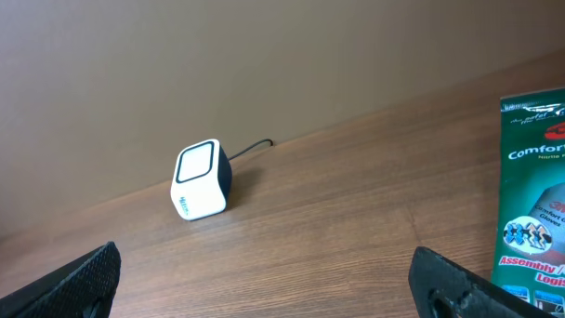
Exercise: find the lateral displacement from the fingertips to the small cube seen at x=201, y=179. Round it. Left by 11 cm.
fingertips to the small cube seen at x=201, y=179, forward component along the gripper's axis only? Round it. 35 cm.
